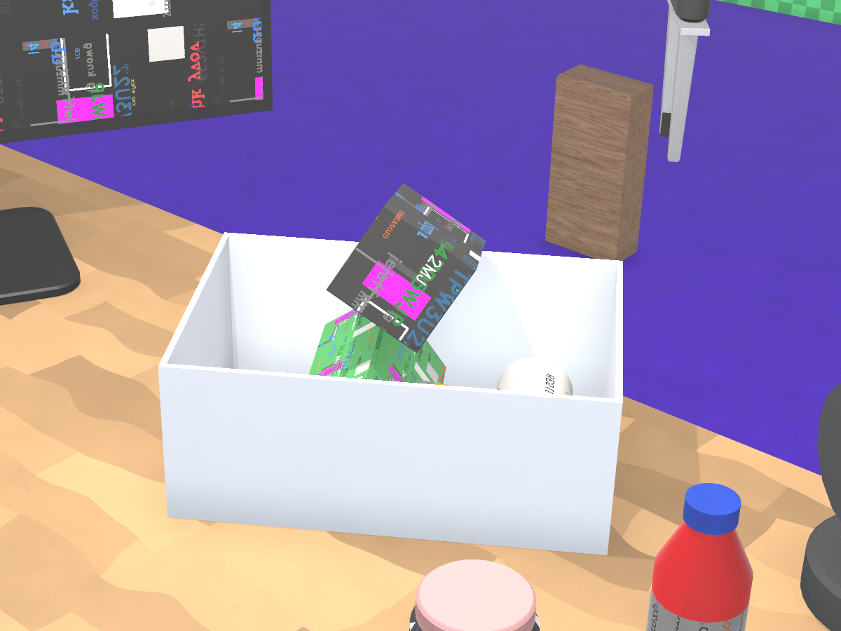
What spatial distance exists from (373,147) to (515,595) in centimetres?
278.4

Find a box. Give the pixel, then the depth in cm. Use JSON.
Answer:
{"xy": [408, 268], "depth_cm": 106.8}

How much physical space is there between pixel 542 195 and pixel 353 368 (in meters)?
2.346

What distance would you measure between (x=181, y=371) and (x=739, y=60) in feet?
10.983

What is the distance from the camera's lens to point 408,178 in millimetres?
3477

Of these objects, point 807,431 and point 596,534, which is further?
point 807,431

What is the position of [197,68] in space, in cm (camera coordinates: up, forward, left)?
(21.6, 141.7, 19.5)

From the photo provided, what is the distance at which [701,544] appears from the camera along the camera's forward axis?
0.873 metres

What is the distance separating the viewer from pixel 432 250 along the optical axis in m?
1.064

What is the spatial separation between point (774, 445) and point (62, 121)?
1.539 meters

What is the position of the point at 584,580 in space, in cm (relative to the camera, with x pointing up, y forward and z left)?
(-17.3, 105.9, -10.7)

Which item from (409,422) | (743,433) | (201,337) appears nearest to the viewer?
(409,422)

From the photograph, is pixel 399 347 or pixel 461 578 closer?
pixel 461 578

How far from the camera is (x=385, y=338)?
1.144 meters

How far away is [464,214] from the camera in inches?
131.01

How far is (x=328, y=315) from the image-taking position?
124.4cm

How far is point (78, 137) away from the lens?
362.9 centimetres

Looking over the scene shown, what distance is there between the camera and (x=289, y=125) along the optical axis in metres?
3.721
